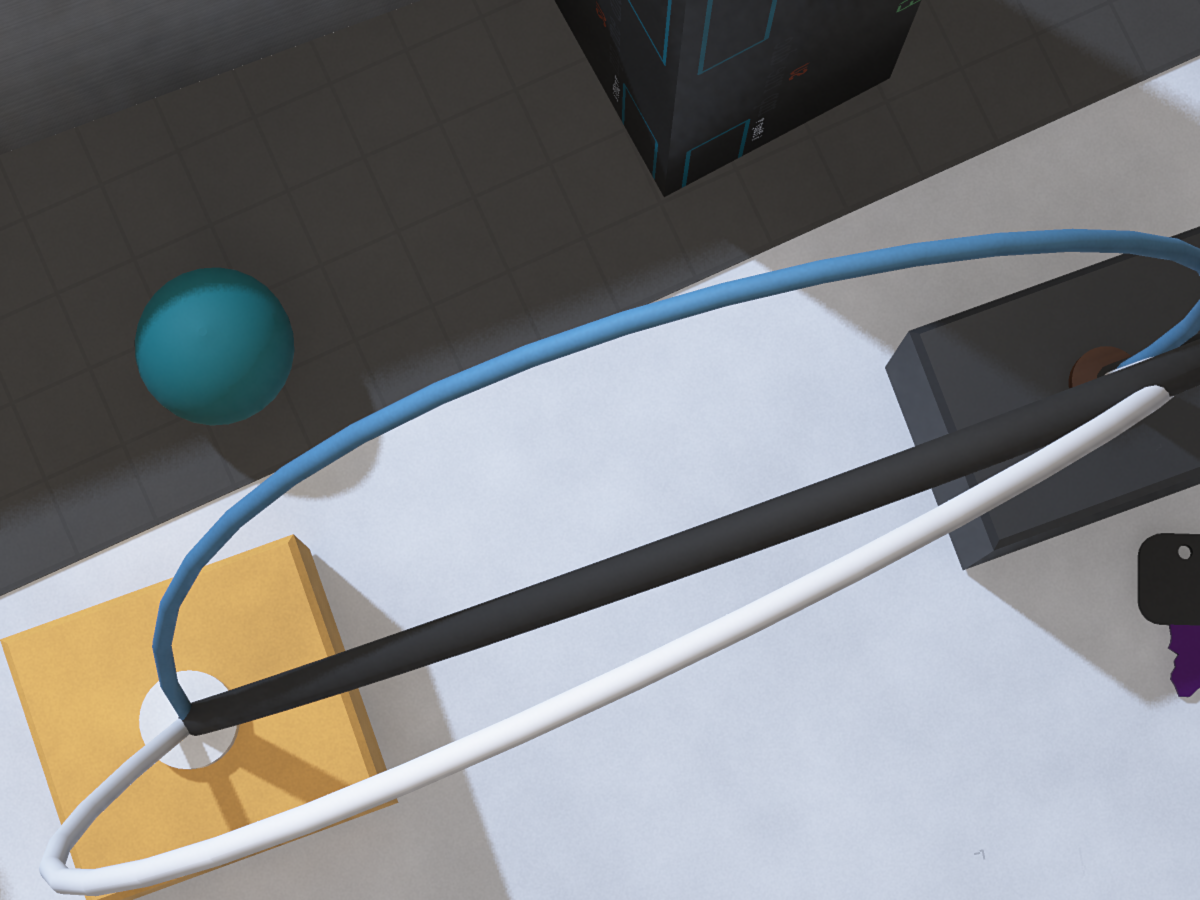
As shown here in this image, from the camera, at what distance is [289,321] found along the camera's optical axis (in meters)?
0.695

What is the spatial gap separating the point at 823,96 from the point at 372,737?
214mm

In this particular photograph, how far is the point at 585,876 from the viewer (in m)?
0.696

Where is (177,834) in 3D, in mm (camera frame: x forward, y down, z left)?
(655, 99, 108)

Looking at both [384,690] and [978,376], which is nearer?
[978,376]

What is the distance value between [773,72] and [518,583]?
0.525 feet

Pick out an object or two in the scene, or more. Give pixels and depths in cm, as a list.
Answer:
- key [1173, 600]: 70.3 cm

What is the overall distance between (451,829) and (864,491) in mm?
247

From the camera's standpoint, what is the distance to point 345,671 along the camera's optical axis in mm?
562

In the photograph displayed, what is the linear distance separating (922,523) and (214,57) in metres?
0.335

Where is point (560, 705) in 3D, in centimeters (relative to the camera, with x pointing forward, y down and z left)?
(42.9, 4.3, 0.7)

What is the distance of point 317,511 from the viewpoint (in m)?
0.710

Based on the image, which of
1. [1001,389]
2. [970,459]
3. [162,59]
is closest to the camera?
[970,459]

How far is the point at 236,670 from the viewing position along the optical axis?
66.1 cm

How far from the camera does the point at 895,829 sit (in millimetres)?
698

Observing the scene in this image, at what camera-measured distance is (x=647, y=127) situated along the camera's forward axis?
0.684 m

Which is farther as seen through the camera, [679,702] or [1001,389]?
[679,702]

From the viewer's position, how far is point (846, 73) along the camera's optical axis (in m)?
0.691
